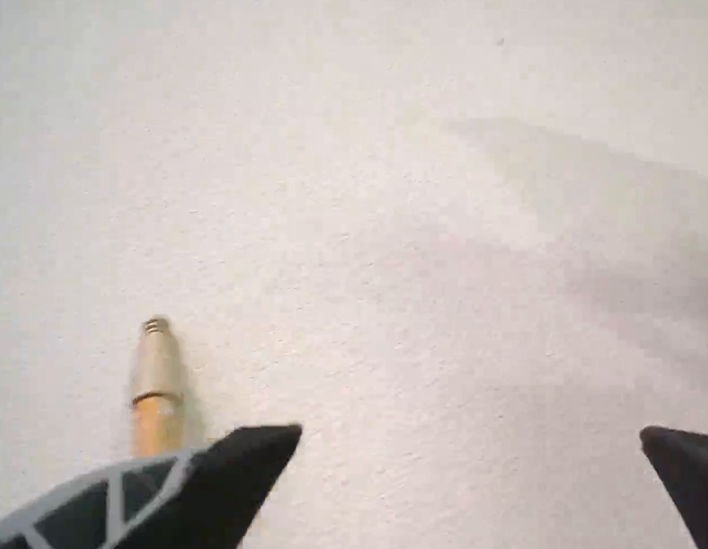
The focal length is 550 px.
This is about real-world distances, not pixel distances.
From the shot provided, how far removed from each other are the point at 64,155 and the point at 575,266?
464 mm

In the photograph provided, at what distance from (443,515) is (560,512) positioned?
8.0 centimetres

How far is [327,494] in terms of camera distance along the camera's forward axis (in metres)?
0.349

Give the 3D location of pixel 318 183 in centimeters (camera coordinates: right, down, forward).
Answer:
(-3.3, -8.0, 49.0)

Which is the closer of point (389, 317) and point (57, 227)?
point (389, 317)

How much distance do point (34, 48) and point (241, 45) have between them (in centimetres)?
22.5

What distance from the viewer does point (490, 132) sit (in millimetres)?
533

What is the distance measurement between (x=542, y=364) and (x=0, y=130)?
0.534m

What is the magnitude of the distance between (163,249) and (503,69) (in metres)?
0.405

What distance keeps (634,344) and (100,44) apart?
610 mm

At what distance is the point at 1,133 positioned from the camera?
518mm

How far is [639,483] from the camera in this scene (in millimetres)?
346

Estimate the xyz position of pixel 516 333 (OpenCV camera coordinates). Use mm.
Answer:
(125, 46, 412)

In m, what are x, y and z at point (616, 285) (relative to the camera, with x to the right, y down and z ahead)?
(0.224, 0.008, 0.438)

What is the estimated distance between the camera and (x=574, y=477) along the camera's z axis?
13.79 inches

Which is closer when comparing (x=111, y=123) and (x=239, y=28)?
(x=111, y=123)

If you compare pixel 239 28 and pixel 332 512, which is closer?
pixel 332 512

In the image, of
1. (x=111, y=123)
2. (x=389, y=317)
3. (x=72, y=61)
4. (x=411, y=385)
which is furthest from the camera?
(x=72, y=61)

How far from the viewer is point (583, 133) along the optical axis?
53.9 centimetres

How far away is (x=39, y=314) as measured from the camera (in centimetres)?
41.8

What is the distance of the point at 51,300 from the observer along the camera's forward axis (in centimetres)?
42.5

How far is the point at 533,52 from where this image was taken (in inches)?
24.11

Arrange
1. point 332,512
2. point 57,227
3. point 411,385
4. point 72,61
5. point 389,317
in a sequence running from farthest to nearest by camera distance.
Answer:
point 72,61, point 57,227, point 389,317, point 411,385, point 332,512
